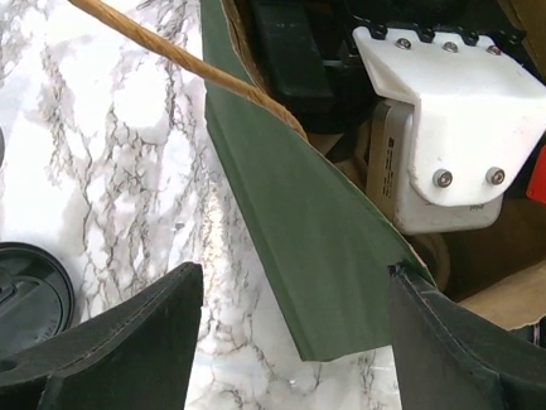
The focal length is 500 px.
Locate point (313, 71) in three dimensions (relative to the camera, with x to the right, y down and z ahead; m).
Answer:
(0.015, -0.049, 0.182)

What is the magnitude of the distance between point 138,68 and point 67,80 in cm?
5.9

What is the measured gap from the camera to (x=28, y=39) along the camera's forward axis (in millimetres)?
447

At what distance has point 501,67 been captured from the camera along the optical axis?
0.16m

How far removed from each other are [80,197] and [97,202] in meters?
0.01

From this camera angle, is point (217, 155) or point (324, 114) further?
point (217, 155)

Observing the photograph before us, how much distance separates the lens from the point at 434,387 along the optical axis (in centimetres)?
9.0

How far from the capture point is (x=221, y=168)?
1.369 ft

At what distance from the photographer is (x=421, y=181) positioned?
0.481 feet

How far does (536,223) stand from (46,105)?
1.259 feet

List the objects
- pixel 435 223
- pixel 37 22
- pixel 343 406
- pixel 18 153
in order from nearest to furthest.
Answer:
pixel 435 223, pixel 343 406, pixel 18 153, pixel 37 22

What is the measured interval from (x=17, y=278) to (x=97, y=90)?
0.17 meters

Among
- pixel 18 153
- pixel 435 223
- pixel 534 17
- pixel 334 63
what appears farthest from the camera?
pixel 18 153

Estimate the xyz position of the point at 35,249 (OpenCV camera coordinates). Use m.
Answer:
(-0.169, 0.032, 0.365)

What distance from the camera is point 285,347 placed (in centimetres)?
37.2

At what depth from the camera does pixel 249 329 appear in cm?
37.5

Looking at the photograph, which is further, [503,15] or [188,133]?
[188,133]

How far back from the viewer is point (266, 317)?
1.243 feet

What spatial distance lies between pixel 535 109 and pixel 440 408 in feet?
0.34

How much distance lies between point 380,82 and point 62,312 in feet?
0.99

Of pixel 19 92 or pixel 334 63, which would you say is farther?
pixel 19 92

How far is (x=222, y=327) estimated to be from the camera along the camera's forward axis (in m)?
0.37

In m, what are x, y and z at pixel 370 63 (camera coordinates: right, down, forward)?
(0.032, -0.047, 0.161)
